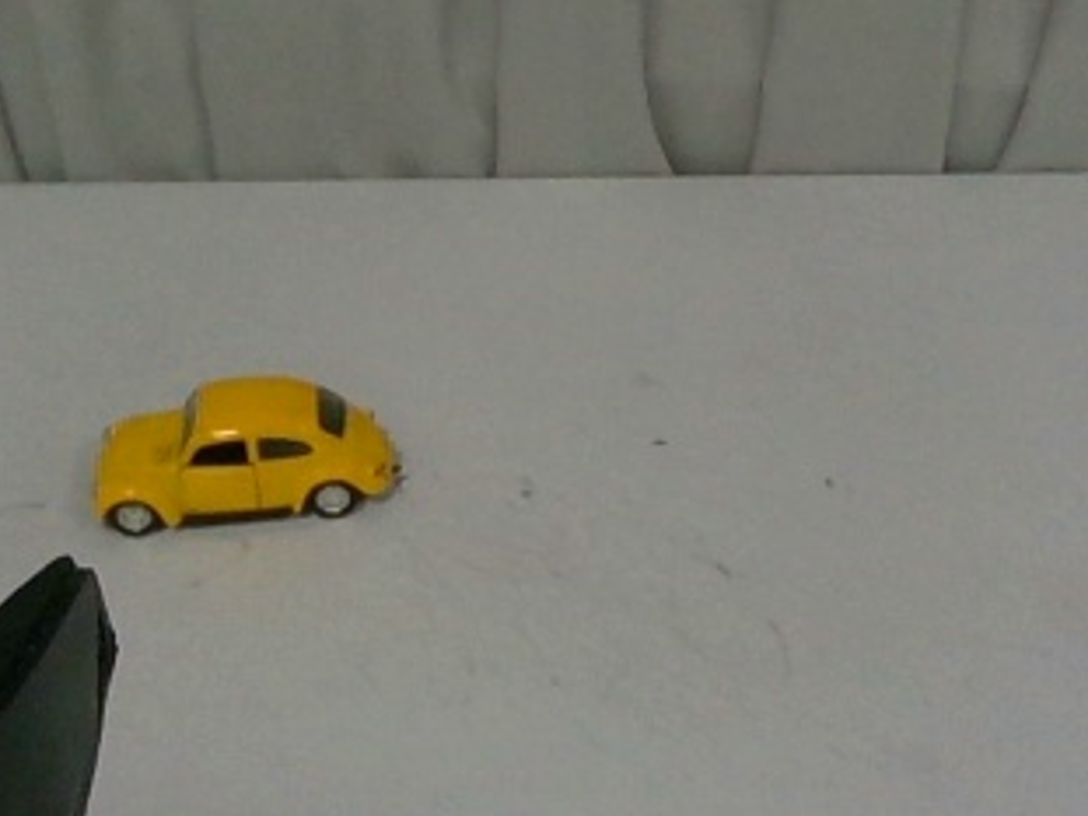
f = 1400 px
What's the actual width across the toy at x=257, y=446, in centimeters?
4.4 cm
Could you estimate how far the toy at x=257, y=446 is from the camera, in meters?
0.444 m
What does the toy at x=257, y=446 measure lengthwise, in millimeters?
95 mm
